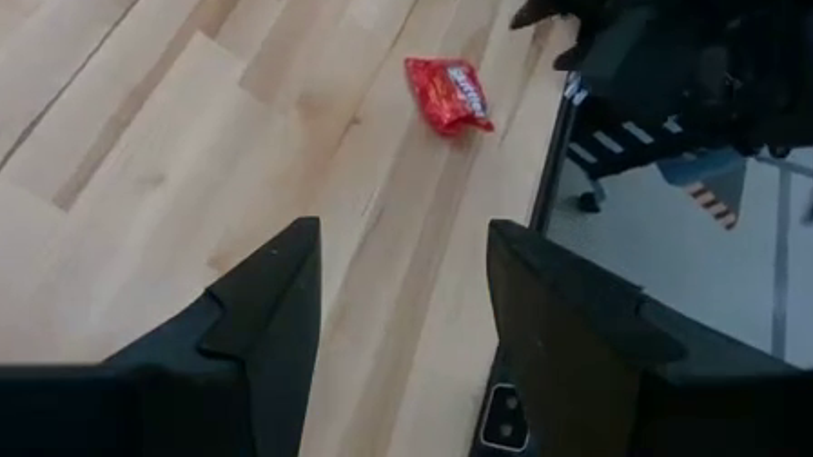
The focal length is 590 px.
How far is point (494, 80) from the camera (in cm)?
54.8
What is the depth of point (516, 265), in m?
0.09
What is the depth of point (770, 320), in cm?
209.3
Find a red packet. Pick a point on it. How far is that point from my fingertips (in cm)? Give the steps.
Where the fingertips would meet: at (408, 244), depth ≈ 11.0 cm
Red packet: at (449, 97), depth ≈ 50.0 cm
Forward = object depth − fingertip depth = 50.0 − 11.0 = 39.0 cm
Right of the fingertips ≈ 7.1 cm
Down from the fingertips ≈ -5.7 cm
Total distance = √(forward² + right² + down²) = √(39.0² + 7.1² + (-5.7)²) = 40.0 cm
